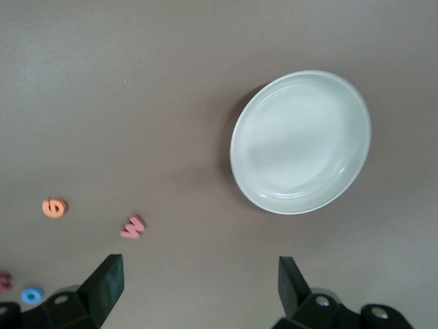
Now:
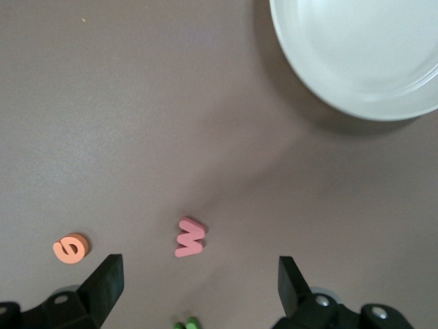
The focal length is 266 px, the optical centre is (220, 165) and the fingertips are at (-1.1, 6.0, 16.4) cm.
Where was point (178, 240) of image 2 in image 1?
[125, 227]
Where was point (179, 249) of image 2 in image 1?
[123, 232]
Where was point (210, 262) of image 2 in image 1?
[141, 247]
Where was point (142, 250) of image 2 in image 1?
[99, 224]
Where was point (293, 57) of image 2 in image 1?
[234, 162]
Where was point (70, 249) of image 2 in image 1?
[54, 209]
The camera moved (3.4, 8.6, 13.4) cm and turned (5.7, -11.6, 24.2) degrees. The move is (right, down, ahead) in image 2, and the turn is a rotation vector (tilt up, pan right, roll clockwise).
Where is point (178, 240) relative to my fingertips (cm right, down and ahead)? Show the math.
Match in image 1: (125, 227)
Lens distortion: small
Without the rotation = (125, 227) rotated by (-5.7, 11.6, -24.2) degrees = (217, 275)
Shift in x = 217 - 178 = 39 px
Pixels from centre = 217 - 220 = -3 px
Depth = (focal length * move right - pixels from centre * move ahead) / shift = (266 * 3.4 - (-3) * 13.4) / 39 = (904.4 - (-40.2)) / 39 = 944.6 / 39 = 24.2 cm
Right of the camera = (x - centre x) * depth / focal length = (178 - 220) * 24.2 / 266 = -3.8 cm
Down from the camera = (y - centre y) * depth / focal length = (240 - 165) * 24.2 / 266 = 6.8 cm
Offset = (right, down, depth) - fingertips = (-3.8, 6.8, 24.2) - (-1.1, 6.0, 16.4) = (-2.7, 0.8, 7.8) cm
Would the fingertips close on that exact spot? no
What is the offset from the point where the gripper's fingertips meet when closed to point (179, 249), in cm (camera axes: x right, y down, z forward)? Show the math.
Match in image 1: (123, 232)
Lens distortion: small
Without the rotation = (123, 232) rotated by (-5.7, 11.6, -24.2) degrees = (217, 280)
Shift in x = 217 - 179 = 38 px
Pixels from centre = 217 - 220 = -3 px
Depth = (focal length * move right - pixels from centre * move ahead) / shift = (266 * 3.4 - (-3) * 13.4) / 38 = (904.4 - (-40.2)) / 38 = 944.6 / 38 = 24.9 cm
Right of the camera = (x - centre x) * depth / focal length = (179 - 220) * 24.9 / 266 = -3.8 cm
Down from the camera = (y - centre y) * depth / focal length = (249 - 165) * 24.9 / 266 = 7.9 cm
Offset = (right, down, depth) - fingertips = (-3.8, 7.9, 24.9) - (-1.1, 6.0, 16.4) = (-2.7, 1.9, 8.5) cm
Would the fingertips close on that exact spot? no
